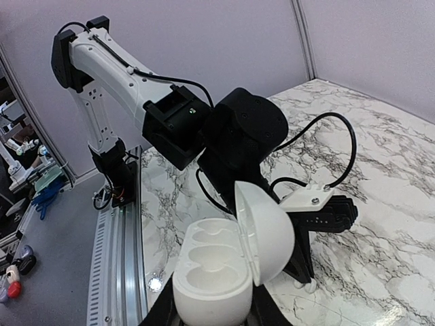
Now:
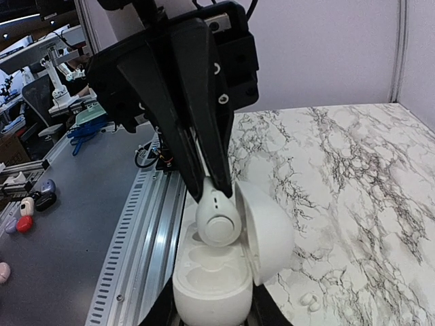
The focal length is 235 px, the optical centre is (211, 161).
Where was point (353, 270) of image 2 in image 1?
hidden
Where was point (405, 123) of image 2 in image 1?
[325, 93]
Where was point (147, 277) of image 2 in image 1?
[125, 295]
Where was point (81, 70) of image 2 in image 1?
[29, 142]
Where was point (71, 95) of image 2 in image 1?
[25, 168]
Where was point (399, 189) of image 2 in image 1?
[328, 149]
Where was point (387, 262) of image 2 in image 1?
hidden
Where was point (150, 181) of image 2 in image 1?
[110, 218]
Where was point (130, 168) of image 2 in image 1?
[91, 214]
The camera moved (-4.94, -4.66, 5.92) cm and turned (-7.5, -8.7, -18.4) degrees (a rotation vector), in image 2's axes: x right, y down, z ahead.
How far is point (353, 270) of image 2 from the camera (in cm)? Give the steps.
Same point in image 1: hidden, so can't triangulate
Depth by eye ~ 26.6 cm
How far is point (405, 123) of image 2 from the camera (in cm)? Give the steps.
Same point in image 1: (325, 93)
Lens distortion: too large to triangulate
Depth by eye ~ 52.9 cm
